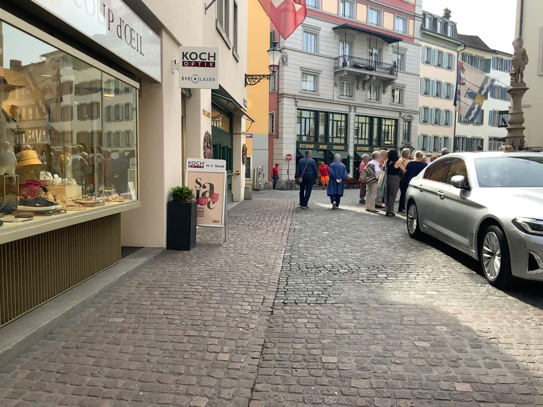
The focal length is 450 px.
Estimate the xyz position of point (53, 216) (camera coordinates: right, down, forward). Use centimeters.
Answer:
(-170, 10, 358)

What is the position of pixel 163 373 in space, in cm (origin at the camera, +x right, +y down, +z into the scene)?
(-65, 107, 285)

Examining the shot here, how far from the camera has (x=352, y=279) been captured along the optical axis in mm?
4961

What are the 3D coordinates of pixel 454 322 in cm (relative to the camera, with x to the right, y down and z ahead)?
(151, 96, 364)

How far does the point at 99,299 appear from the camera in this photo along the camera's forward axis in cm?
422

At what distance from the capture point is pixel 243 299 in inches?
173

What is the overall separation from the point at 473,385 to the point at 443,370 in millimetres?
215

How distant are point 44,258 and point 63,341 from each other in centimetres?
76

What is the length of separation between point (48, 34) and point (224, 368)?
291cm

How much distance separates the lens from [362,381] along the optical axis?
2744mm

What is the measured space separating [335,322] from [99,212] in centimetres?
237

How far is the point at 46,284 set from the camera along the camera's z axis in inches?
148

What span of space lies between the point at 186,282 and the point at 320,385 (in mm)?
2473

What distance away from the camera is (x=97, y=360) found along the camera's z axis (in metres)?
2.99

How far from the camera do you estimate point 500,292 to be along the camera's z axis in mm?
4418

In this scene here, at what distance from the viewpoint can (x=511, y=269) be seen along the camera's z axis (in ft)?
14.3

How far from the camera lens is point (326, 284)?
15.9 ft
